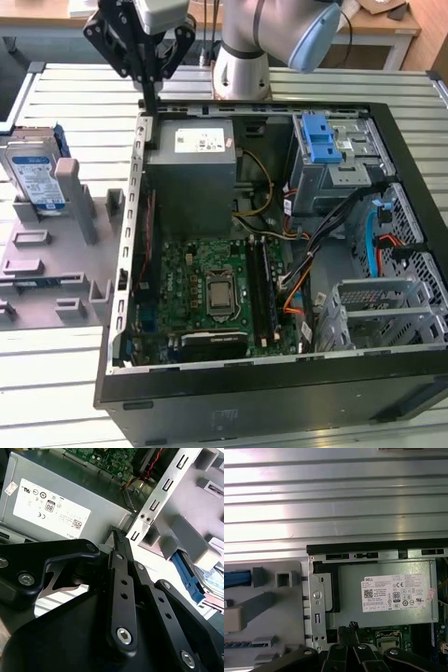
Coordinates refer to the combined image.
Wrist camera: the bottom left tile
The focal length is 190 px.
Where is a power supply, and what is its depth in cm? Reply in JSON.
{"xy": [61, 505], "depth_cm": 20.3}
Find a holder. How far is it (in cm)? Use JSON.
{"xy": [194, 545], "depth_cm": 26.9}
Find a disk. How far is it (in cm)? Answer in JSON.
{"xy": [219, 588], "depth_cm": 29.2}
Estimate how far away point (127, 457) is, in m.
0.30
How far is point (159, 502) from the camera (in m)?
0.18
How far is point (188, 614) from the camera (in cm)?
9.8
